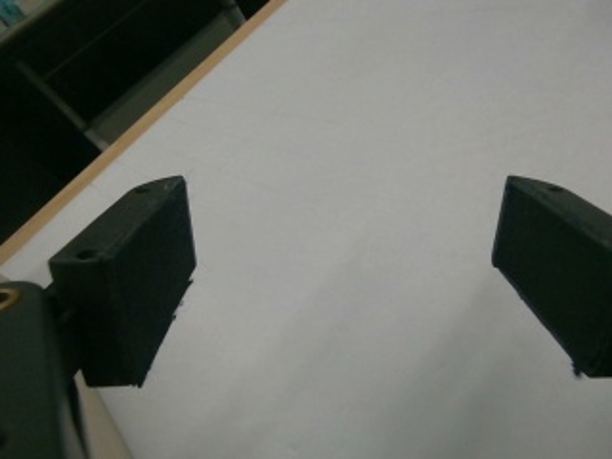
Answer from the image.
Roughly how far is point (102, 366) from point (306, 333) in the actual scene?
0.105 m
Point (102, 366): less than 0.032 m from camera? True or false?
false
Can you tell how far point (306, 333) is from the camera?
0.173 m
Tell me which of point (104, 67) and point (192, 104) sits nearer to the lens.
point (192, 104)
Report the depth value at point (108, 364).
0.076 m
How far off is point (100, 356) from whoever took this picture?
0.076 m
